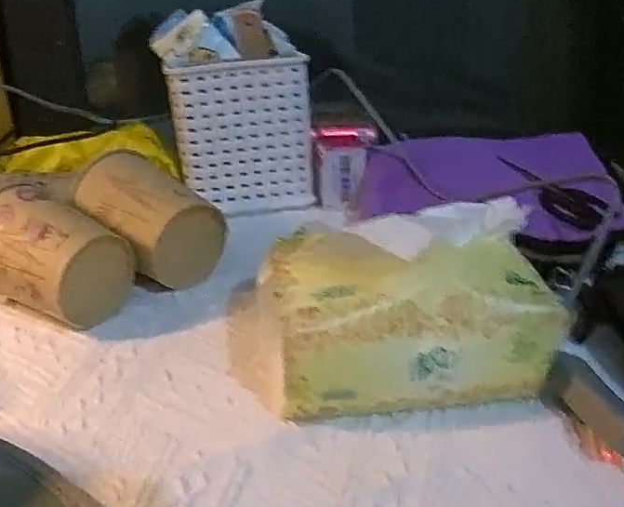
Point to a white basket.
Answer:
(239,130)

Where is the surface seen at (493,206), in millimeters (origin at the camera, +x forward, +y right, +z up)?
(249, 82, 24)

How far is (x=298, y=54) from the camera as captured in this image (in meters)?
0.412

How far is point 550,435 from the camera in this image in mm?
220

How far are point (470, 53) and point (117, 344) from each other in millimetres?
682

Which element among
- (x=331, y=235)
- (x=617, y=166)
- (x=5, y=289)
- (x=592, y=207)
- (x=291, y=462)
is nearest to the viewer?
(x=291, y=462)

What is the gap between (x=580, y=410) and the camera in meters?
0.221

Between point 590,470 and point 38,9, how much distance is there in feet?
1.650

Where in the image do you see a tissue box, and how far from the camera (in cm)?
(404, 330), 21.4 cm

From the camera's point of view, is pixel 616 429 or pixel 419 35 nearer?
pixel 616 429

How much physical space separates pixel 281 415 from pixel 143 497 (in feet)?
0.215

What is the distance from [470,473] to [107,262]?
200 mm

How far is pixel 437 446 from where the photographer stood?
0.705 ft

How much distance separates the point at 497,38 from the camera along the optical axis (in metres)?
0.789

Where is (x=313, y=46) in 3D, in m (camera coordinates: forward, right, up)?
(0.618, 0.013, 0.232)

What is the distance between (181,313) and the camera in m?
0.301

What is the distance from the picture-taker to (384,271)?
0.223 meters

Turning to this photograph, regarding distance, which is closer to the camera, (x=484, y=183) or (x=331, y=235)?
(x=331, y=235)

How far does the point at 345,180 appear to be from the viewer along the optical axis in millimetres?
425
